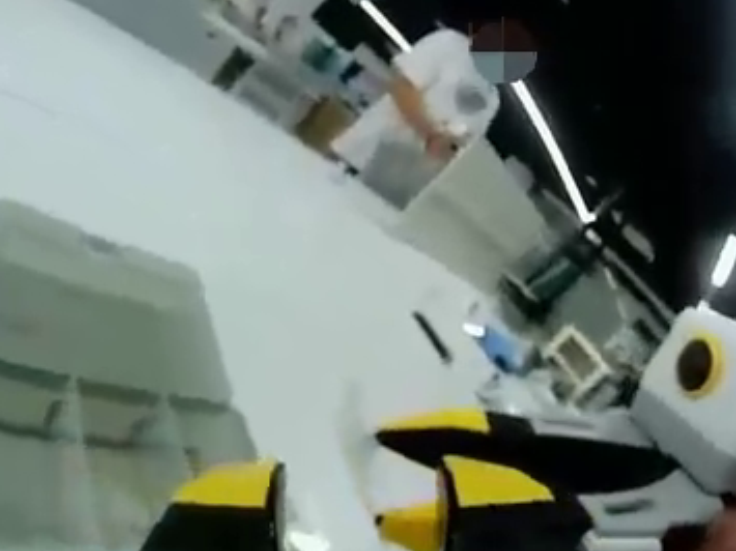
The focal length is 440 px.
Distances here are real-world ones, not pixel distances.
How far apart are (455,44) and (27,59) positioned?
4.526ft

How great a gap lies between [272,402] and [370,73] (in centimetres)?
433.1

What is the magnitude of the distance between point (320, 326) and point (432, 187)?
74.6 centimetres

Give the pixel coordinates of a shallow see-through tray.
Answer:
(88, 394)

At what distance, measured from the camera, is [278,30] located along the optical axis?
11.641ft

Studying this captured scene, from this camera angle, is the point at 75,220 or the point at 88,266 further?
the point at 75,220

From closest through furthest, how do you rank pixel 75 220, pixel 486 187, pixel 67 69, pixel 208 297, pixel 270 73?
pixel 75 220 < pixel 208 297 < pixel 67 69 < pixel 486 187 < pixel 270 73

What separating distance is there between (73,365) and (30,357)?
2.6 cm

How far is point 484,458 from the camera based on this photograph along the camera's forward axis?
0.17m

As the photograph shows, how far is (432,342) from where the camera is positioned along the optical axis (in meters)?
0.77

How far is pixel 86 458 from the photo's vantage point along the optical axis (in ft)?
0.61

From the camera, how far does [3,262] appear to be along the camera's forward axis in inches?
7.32

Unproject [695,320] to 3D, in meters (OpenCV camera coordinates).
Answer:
(0.143, 0.019, 0.153)

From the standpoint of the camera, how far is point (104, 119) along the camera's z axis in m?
0.47

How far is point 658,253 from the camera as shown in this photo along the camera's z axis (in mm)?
4562

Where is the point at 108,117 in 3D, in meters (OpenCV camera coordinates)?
(-0.338, -0.209, 0.479)

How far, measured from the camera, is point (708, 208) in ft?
10.76

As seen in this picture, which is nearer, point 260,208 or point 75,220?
point 75,220
